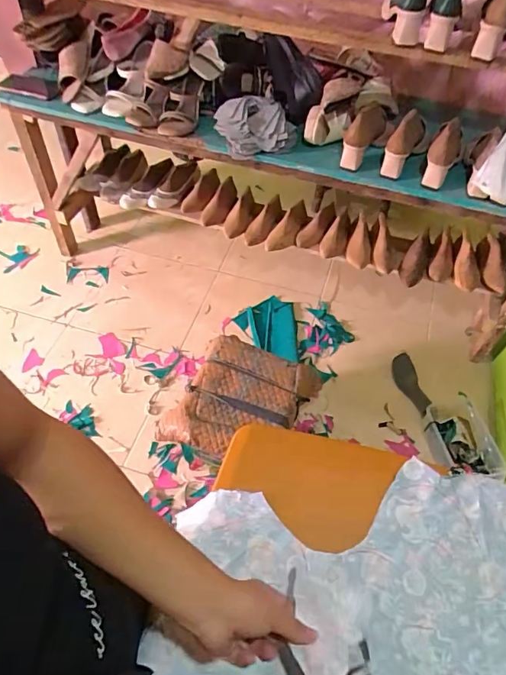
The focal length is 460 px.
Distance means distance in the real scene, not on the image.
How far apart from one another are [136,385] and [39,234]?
0.87 metres

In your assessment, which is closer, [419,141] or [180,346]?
[419,141]

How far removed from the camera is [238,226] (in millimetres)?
1615

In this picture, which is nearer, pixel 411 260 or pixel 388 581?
pixel 388 581

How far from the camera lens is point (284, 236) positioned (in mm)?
1570

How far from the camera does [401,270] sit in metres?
1.49

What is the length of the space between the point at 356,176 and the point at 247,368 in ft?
1.84

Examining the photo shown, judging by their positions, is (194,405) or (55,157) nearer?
(194,405)

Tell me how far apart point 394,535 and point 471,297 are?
4.536 feet

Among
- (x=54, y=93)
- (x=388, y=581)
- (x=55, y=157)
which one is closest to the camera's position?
(x=388, y=581)

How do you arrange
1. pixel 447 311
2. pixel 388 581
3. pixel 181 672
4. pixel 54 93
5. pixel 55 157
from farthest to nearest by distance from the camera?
1. pixel 447 311
2. pixel 55 157
3. pixel 54 93
4. pixel 388 581
5. pixel 181 672

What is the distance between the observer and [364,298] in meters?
1.77

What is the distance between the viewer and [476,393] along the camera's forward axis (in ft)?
5.06

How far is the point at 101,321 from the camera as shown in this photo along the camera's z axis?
166.3cm

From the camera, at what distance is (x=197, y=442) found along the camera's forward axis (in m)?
1.08

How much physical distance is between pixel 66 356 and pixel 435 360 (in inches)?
49.59

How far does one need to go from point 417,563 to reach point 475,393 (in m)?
1.17

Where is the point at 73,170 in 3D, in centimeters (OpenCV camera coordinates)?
(-59.0, -54.8, 156.1)

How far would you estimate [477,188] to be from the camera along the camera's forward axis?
3.537 feet

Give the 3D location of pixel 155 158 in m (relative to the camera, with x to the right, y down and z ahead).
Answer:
(-0.348, -0.639, 1.684)

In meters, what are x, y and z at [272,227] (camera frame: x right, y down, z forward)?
(0.067, -0.373, 1.578)

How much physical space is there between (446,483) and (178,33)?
4.257 ft

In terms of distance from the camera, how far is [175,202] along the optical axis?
64.23 inches
